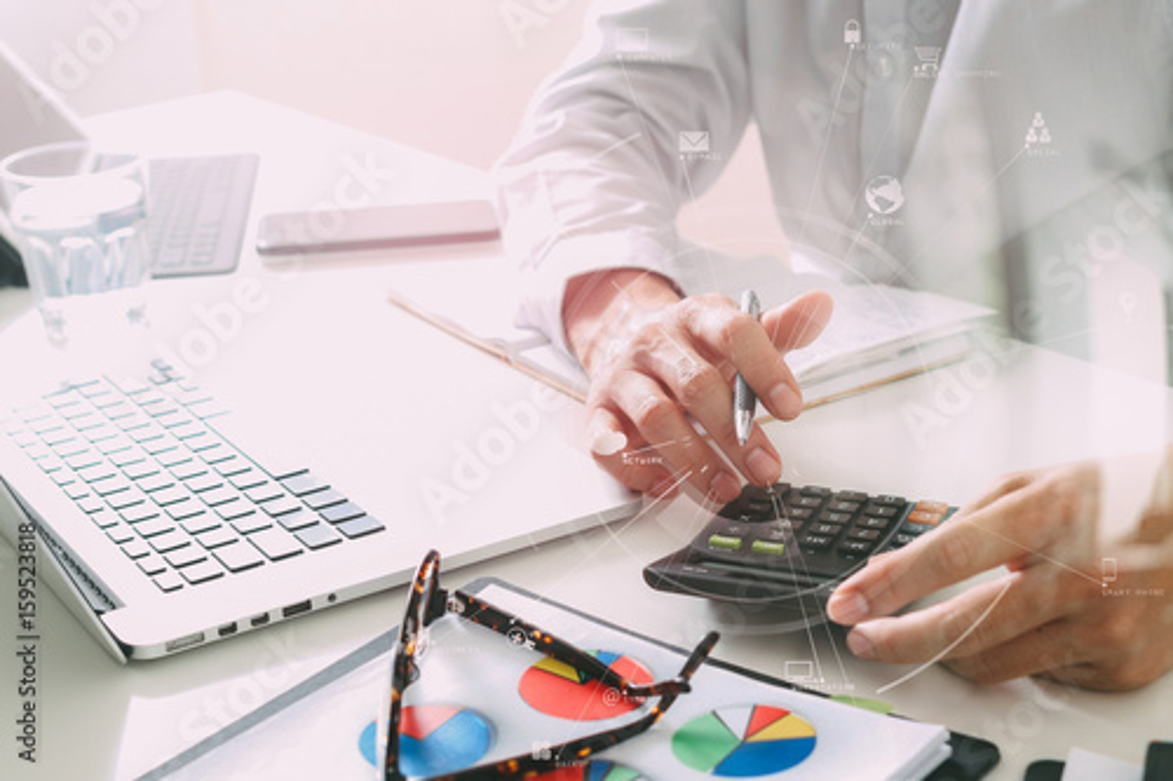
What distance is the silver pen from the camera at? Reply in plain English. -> That's 33.9 in.
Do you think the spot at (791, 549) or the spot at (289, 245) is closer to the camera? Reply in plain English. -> Going with the spot at (791, 549).
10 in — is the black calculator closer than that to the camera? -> no
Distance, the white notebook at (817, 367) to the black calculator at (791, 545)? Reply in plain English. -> approx 5.5 in
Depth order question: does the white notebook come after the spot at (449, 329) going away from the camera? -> no
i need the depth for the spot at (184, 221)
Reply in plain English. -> Approximately 51.2 in.
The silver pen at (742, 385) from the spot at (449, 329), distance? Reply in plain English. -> About 10.6 in, straight-line.
